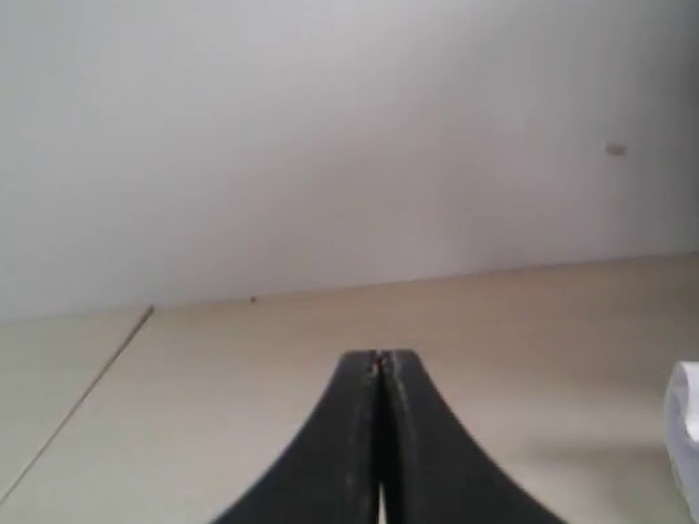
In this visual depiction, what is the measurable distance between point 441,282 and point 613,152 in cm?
21.2

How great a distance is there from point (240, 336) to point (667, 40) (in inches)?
18.86

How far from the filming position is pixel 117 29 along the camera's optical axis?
606mm

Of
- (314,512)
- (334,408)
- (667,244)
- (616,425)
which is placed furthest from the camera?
(667,244)

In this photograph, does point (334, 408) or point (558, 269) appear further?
point (558, 269)

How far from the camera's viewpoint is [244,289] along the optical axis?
0.72m

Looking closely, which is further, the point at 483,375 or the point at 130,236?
the point at 130,236

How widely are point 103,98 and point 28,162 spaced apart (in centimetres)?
11.1

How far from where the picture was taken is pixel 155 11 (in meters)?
0.59

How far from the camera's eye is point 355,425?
0.296ft

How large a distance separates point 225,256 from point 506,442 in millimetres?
372

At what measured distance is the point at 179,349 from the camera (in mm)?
638

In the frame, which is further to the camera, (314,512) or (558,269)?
(558,269)

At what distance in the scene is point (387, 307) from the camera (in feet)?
2.13

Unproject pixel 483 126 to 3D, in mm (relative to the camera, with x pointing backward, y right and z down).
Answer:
(-615, 129, -130)

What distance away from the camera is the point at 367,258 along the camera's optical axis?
691 millimetres

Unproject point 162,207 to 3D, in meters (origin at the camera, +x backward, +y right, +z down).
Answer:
(-0.686, -0.195, -0.058)

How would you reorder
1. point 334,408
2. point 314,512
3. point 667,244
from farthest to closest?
1. point 667,244
2. point 334,408
3. point 314,512

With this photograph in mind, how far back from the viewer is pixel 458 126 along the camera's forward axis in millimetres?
617

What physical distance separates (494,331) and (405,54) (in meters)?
0.27

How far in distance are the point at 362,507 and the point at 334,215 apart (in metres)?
0.60

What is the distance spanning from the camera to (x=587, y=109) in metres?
0.60

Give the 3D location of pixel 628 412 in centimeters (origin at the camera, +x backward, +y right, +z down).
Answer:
(-46.1, 19.6, 10.5)
